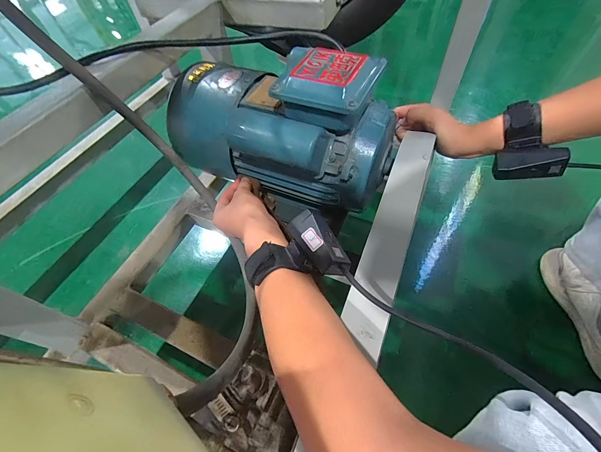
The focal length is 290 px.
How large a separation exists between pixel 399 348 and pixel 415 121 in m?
0.38

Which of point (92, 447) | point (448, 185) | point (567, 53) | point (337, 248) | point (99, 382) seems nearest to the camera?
point (92, 447)

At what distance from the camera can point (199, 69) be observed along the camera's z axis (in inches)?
16.53

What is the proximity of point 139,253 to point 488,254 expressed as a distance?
2.311 feet

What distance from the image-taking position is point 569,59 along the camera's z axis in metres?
1.37

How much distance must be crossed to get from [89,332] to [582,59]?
2.11 metres

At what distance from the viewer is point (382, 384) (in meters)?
0.18

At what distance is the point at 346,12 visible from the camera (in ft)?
2.85

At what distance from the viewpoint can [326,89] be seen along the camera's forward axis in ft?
1.00

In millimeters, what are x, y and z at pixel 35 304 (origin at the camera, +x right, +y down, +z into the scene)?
(-333, 98, 364)

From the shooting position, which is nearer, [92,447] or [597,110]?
[92,447]

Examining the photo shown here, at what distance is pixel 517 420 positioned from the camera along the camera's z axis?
0.522ft

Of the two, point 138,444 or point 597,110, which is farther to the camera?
point 597,110

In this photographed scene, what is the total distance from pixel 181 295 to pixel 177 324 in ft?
0.63

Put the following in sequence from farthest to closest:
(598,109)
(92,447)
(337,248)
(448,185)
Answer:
1. (448,185)
2. (598,109)
3. (337,248)
4. (92,447)

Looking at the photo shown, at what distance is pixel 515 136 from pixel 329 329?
33.6 centimetres

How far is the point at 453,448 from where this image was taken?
142mm

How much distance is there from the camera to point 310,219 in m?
0.28

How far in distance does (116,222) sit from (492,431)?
2.777ft

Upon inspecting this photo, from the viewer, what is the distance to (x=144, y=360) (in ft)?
1.32

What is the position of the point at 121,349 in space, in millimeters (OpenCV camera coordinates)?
(-257, 177, 417)

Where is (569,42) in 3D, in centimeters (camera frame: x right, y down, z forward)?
(122.6, -83.2, 132.0)
